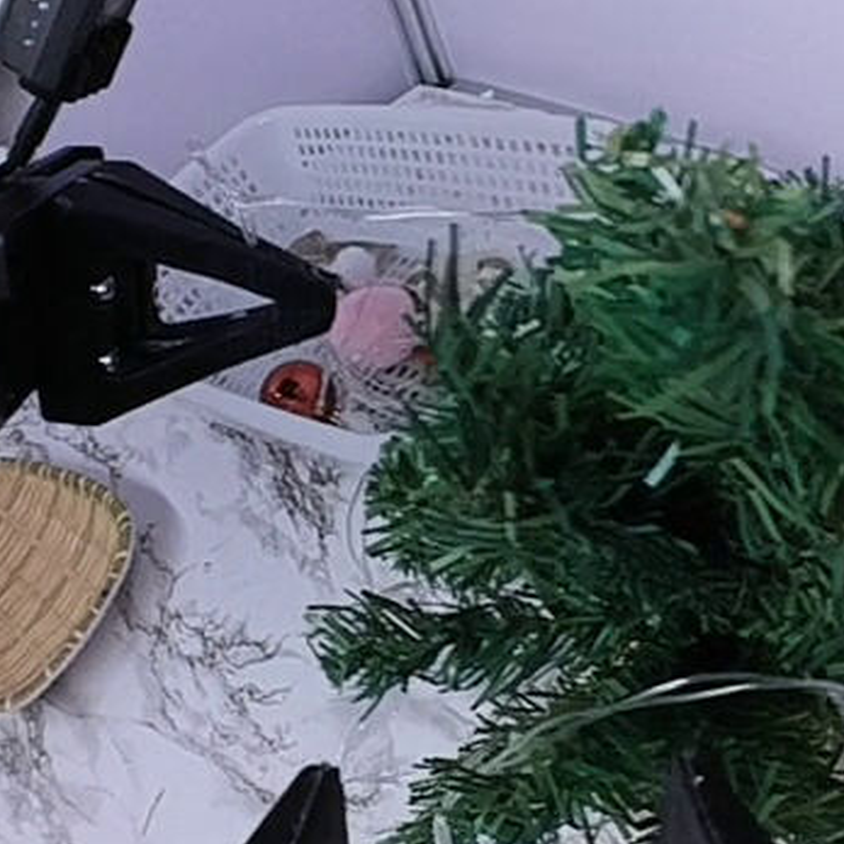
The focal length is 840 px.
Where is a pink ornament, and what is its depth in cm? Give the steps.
Position in the image: (373, 334)
Endpoints: (374, 285), (374, 368)
Apparent span = 368 - 285 = 83 px
Actual span ≈ 5.2 cm
Depth = focal length × actual span / apparent span = 840 × 5.2 / 83 = 52.6 cm
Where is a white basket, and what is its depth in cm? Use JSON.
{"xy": [324, 166], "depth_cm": 64.0}
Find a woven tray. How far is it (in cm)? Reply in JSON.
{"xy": [10, 592], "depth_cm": 48.9}
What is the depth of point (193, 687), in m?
0.42
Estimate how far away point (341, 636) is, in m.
0.20
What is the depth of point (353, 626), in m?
0.20
